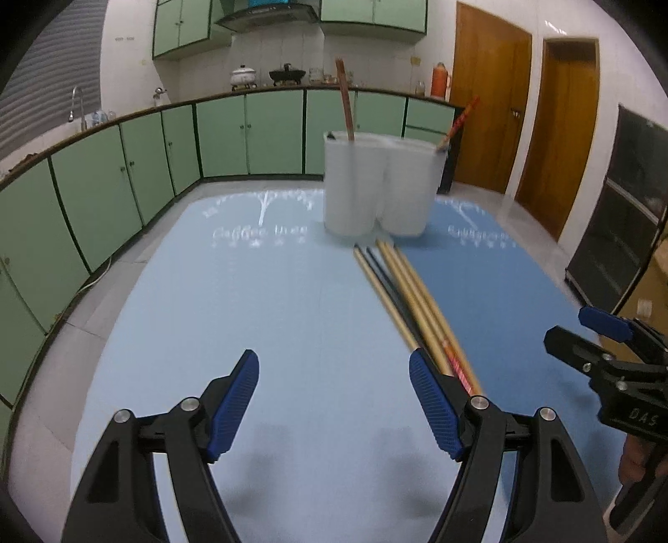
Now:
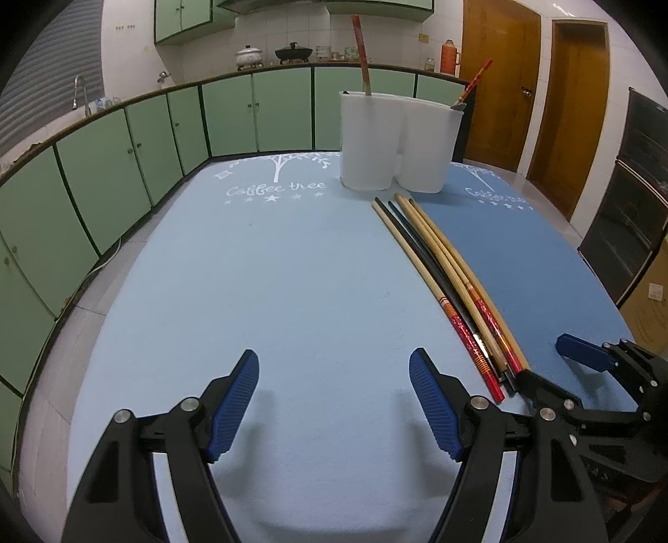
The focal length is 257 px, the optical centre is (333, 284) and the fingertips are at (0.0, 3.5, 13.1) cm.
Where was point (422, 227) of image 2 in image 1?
[400, 278]
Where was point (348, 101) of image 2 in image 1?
[332, 148]
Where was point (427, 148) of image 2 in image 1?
[410, 192]
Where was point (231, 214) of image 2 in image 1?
[217, 257]
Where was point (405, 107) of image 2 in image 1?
[388, 154]
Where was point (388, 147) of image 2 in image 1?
[370, 193]
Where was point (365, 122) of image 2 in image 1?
[348, 169]
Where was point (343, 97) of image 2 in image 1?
[327, 144]
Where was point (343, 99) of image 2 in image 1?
[327, 146]
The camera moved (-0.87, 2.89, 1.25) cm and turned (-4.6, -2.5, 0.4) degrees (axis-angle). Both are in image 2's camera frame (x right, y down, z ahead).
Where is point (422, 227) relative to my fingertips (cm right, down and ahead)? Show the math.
Same point in image 1: (400, 278)
Lens distortion: too large to triangulate
Depth: about 23.9 cm
Right of the camera: about 8.8 cm
Down from the camera: about -5.6 cm
Offset = (right, down, depth) - fingertips = (8.8, -5.6, 23.9) - (0.0, 3.5, 13.1) = (8.8, -9.1, 10.8) cm
Would closing now pinch that exact spot? no
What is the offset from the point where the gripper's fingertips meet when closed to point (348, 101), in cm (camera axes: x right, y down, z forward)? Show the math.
Same point in image 1: (332, 148)
Lens distortion: too large to triangulate
Depth: about 22.5 cm
Right of the camera: about 1.6 cm
Down from the camera: about -19.7 cm
Offset = (right, down, depth) - fingertips = (1.6, -19.7, 22.5) - (0.0, 3.5, 13.1) = (1.6, -23.2, 9.4) cm
Would closing now pinch that exact spot? no
